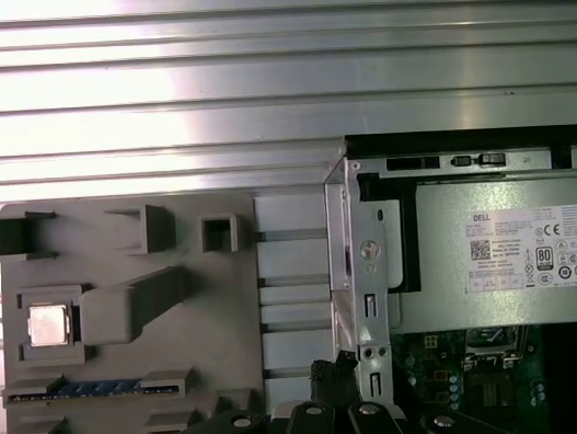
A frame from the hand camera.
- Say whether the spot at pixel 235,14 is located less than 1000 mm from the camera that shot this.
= Yes
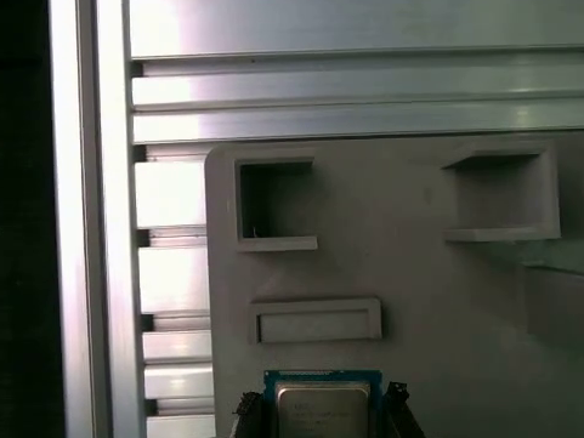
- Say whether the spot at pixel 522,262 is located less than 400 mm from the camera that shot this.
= Yes
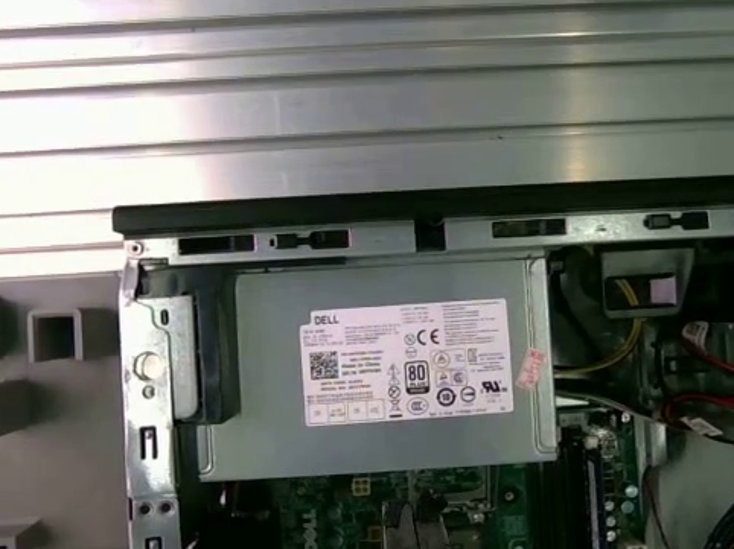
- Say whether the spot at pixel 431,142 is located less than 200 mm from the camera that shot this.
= No
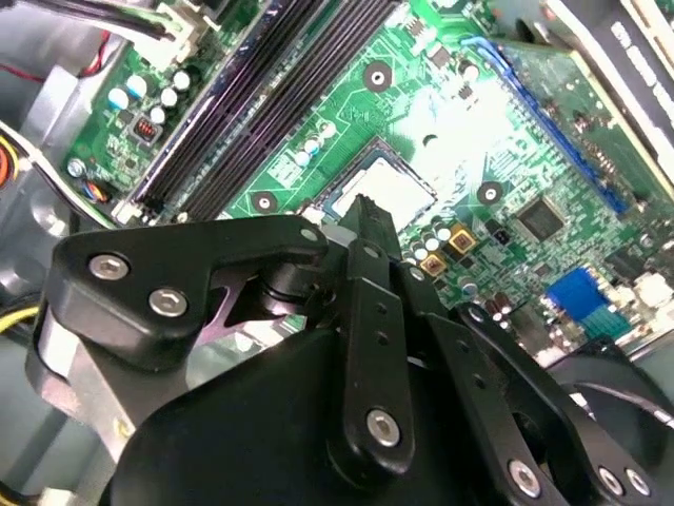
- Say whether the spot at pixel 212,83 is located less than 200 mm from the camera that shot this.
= Yes
